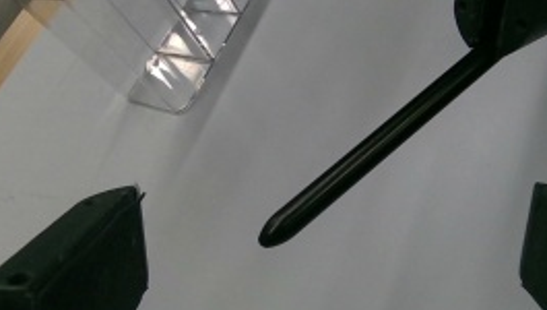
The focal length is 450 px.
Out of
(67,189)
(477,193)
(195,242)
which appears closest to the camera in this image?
(477,193)

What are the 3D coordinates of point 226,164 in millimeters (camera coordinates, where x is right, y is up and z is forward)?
(-28, -6, 265)

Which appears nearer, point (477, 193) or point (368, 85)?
point (477, 193)

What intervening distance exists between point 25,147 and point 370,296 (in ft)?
0.92

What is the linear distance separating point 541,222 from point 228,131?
20.6 cm

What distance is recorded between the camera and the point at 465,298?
0.602ft

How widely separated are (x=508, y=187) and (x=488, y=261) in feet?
0.12

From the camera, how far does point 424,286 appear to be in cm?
19.2

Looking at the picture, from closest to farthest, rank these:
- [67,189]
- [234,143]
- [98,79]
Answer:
[234,143] < [67,189] < [98,79]

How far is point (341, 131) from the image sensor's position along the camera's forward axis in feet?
0.81

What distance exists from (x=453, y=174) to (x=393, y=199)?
3.1cm

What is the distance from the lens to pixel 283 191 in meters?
0.24

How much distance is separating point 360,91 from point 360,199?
66 mm

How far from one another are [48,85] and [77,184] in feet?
0.37

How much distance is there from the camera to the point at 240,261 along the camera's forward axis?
0.23 meters

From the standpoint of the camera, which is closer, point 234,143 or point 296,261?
point 296,261

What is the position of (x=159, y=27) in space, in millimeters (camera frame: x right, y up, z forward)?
(-65, 73, 263)

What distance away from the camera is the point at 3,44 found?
1.556 ft

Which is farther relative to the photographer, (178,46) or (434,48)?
(178,46)

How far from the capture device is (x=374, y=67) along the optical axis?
25.9cm

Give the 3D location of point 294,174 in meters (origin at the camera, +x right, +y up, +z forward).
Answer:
(0.011, -0.011, 0.245)

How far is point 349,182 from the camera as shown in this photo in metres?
0.11

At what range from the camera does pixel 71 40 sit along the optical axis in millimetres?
267
